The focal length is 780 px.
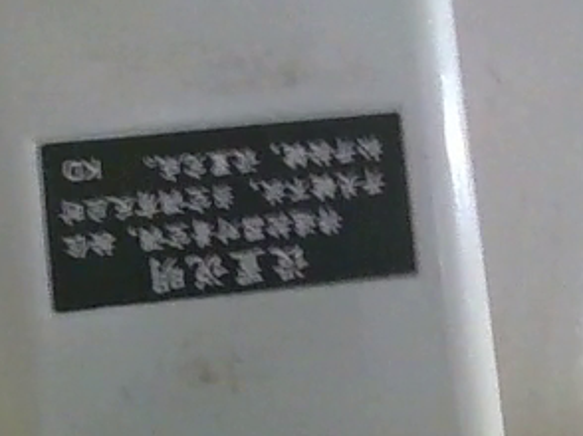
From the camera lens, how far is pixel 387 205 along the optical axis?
7.9 centimetres

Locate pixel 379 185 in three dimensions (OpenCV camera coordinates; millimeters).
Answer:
(9, -3, 80)

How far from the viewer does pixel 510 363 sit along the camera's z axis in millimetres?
99

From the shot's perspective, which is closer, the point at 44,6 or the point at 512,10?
the point at 44,6

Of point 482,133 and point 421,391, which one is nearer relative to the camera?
point 421,391

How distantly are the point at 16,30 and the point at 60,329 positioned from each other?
0.100 feet

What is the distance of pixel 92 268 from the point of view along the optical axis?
0.077 m

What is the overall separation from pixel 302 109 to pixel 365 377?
0.028 m

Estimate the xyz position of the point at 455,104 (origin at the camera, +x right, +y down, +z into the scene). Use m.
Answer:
(0.017, -0.012, 0.082)

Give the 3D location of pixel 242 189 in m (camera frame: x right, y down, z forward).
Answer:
(-0.005, -0.003, 0.078)

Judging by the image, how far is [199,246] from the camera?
0.255 ft

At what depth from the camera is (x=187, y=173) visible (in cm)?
7.8

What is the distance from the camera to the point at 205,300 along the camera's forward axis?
77 millimetres

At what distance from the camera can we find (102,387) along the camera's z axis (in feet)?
0.250

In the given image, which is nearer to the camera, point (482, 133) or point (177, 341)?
point (177, 341)

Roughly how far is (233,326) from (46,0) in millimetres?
38

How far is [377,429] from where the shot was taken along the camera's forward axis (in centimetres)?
7.8

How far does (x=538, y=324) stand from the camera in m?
0.099

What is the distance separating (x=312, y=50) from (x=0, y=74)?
32mm

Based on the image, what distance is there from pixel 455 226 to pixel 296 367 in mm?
22
